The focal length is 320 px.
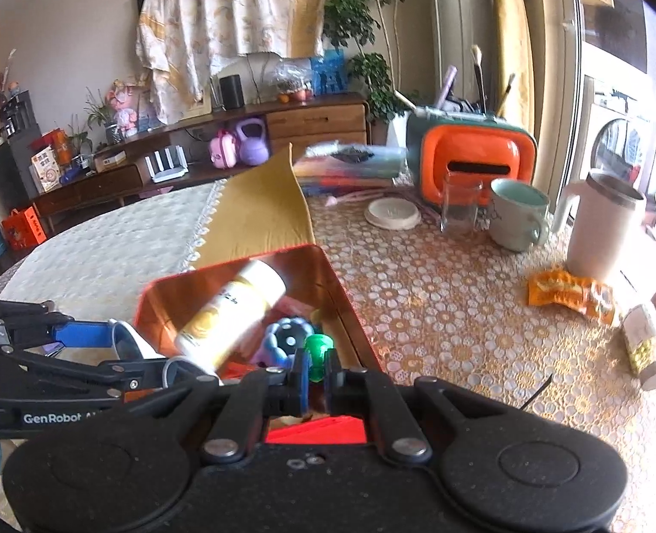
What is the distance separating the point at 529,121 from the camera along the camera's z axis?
1.142 metres

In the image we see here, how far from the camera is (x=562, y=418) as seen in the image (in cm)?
19.3

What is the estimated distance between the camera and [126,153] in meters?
1.660

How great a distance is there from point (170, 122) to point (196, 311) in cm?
185.5

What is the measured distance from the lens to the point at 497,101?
3.816 ft

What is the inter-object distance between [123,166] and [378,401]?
6.861 feet

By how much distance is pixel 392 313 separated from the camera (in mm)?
316

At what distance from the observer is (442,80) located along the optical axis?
4.496 feet

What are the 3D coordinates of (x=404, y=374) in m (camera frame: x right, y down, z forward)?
(0.066, 0.092, 0.257)

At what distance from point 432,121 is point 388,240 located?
7.09 inches

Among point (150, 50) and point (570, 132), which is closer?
point (570, 132)

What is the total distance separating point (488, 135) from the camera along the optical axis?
37.7cm

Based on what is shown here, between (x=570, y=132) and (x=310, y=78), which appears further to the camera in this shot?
(x=310, y=78)

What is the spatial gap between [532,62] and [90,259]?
1716 mm

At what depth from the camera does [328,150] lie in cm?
56.9

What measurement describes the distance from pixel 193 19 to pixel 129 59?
1.777 ft

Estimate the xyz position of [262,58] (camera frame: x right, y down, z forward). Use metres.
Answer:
(-0.378, -1.247, 1.581)

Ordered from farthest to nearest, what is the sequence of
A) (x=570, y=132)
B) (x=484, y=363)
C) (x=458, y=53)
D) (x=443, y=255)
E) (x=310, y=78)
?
(x=310, y=78) > (x=458, y=53) > (x=570, y=132) > (x=443, y=255) > (x=484, y=363)

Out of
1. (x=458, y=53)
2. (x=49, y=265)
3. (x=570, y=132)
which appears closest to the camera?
(x=49, y=265)

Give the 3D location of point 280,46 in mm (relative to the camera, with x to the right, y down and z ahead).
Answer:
(-244, -1200, 1421)

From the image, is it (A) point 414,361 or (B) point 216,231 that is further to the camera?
(B) point 216,231

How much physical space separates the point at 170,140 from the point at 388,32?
141.8 cm

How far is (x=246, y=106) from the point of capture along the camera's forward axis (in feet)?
5.508
